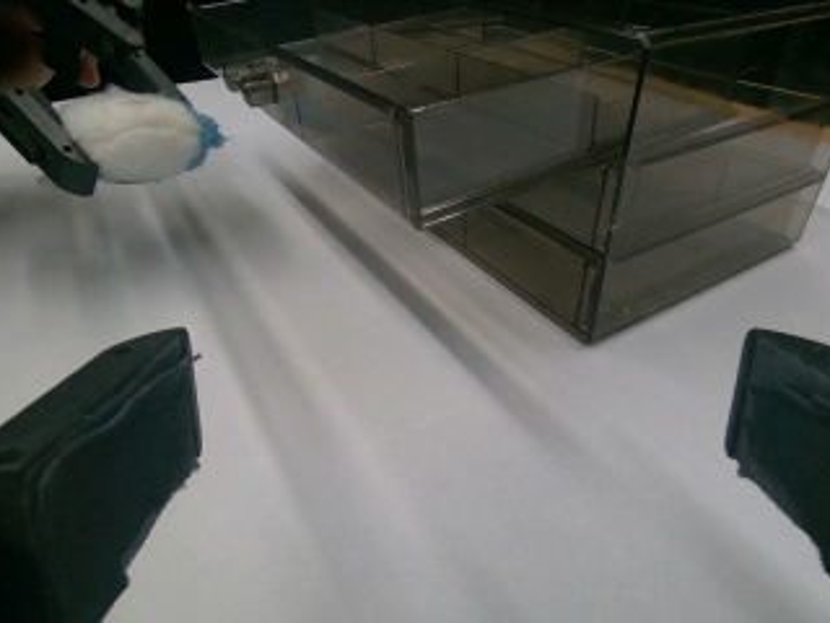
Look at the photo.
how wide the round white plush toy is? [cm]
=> 3.3 centimeters
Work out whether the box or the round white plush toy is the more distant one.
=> The round white plush toy is farther.
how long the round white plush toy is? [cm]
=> around 4.7 centimeters
